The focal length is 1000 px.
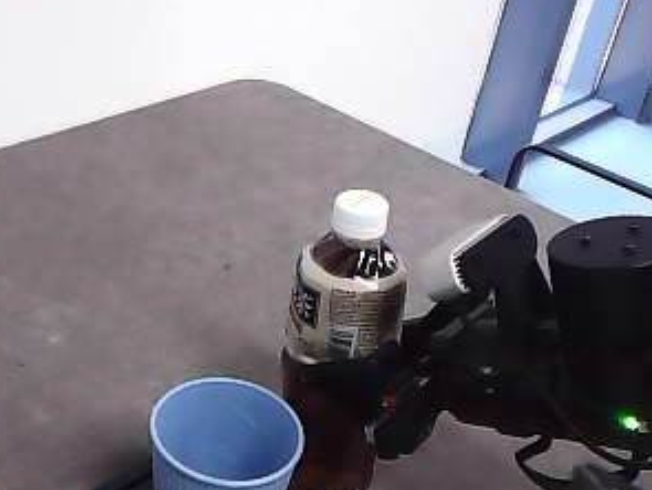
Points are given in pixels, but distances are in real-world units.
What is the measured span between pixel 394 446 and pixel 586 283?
6.62 inches

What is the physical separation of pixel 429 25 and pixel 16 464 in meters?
1.120

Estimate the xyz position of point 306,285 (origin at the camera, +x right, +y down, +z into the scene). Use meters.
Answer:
(-0.011, 0.023, 0.575)

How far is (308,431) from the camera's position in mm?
621

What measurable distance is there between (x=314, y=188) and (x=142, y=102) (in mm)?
239

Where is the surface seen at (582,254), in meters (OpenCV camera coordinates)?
(0.121, 0.005, 0.500)

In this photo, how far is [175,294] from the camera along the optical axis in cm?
83.6

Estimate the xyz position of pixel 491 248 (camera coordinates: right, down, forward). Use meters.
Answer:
(0.085, 0.002, 0.539)

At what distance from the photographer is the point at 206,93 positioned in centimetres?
120.7

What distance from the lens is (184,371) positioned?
2.468ft

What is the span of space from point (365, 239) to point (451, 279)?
5.1 cm

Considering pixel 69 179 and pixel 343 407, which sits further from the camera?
pixel 69 179

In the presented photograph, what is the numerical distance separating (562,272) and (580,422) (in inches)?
3.25

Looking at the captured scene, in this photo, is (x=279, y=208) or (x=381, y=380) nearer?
(x=381, y=380)

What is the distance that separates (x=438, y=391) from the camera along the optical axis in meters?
0.581

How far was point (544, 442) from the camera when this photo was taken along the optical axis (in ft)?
2.017

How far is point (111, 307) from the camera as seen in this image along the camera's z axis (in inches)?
31.60

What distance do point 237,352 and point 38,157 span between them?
0.350 m

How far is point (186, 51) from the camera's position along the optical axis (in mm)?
1151

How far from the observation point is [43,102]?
1008 mm

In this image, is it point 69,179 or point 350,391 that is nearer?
point 350,391
